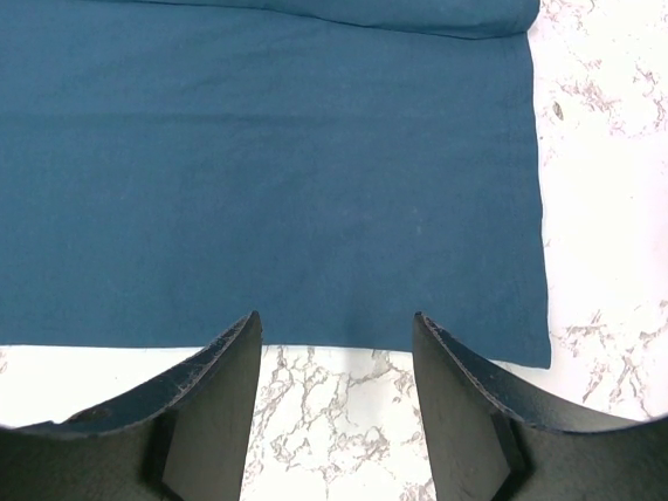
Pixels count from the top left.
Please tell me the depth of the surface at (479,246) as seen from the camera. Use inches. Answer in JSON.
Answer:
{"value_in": 10.6}
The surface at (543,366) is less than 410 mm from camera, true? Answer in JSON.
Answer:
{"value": true}
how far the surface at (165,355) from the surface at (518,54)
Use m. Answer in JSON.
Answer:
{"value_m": 0.296}
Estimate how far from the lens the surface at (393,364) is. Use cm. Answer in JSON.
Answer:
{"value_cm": 24.9}
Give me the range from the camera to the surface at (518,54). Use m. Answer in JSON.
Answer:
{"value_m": 0.311}
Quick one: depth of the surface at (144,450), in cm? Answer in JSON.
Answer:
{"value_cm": 6.1}
